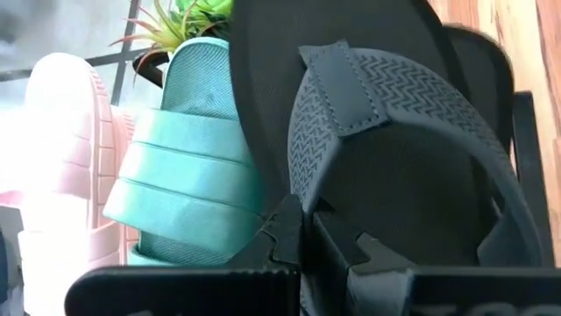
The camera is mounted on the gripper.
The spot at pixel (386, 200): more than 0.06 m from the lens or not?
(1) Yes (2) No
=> 1
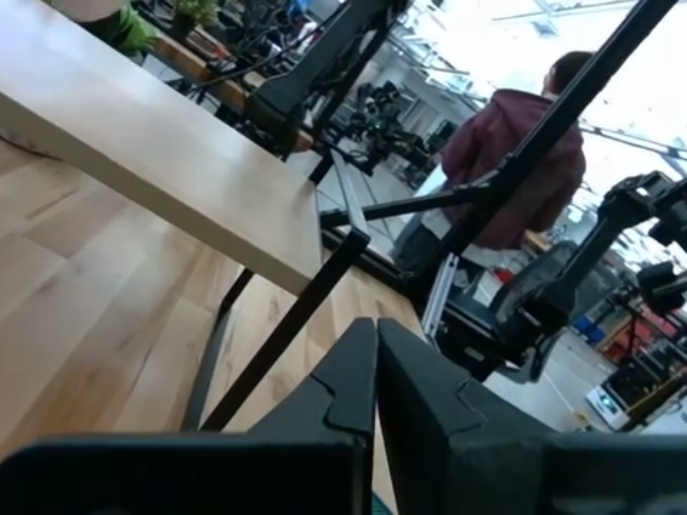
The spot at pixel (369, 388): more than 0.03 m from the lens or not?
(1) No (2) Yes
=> 2
